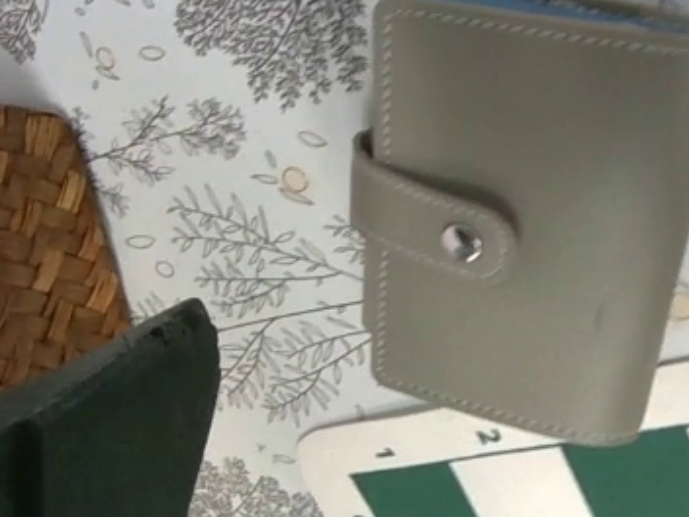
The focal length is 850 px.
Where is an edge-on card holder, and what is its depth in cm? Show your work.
Position in the image: (527, 153)
Endpoints: (352, 165), (686, 241)
Apparent size = sqrt((686 - 352)^2 + (241 - 165)^2) = 343 px
Physical size: about 7.9 cm
Distance = focal length * physical size / apparent size = 850 * 7.9 / 343 = 19.6 cm
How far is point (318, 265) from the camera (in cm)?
24.3
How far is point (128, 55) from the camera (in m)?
0.234
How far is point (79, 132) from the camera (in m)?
0.252
